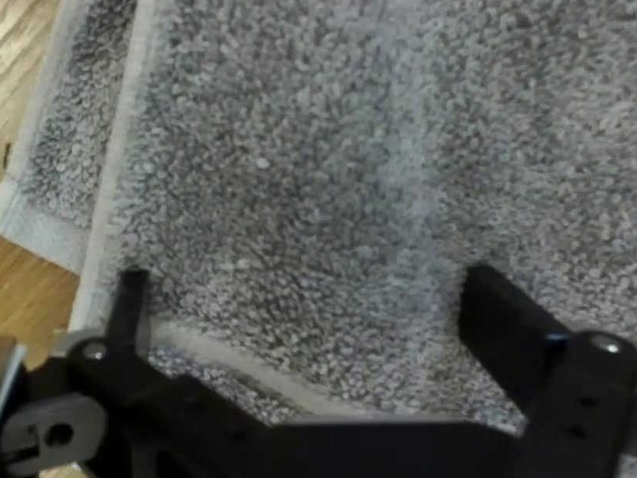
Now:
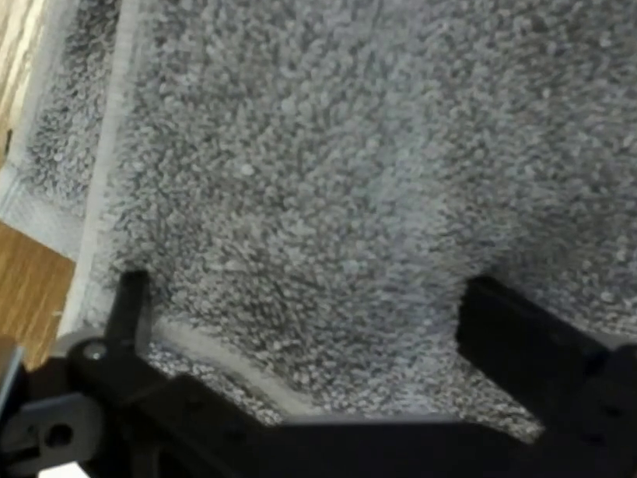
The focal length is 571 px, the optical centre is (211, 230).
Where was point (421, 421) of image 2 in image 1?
on the gripper
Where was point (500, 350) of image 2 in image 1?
on the gripper
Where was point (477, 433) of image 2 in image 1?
on the gripper
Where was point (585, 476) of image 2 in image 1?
on the gripper
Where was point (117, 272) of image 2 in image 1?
moved
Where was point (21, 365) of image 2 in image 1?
on the gripper
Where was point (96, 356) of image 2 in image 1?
on the gripper
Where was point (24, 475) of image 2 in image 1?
on the gripper
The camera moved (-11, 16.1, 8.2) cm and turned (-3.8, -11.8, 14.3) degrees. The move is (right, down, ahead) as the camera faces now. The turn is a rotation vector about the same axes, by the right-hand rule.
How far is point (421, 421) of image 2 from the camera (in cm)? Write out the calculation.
Match in image 1: it moves with the camera, so can't triangulate
Depth ≈ 9.6 cm
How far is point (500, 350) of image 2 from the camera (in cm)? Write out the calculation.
Match in image 1: it moves with the camera, so can't triangulate
Depth ≈ 13.8 cm
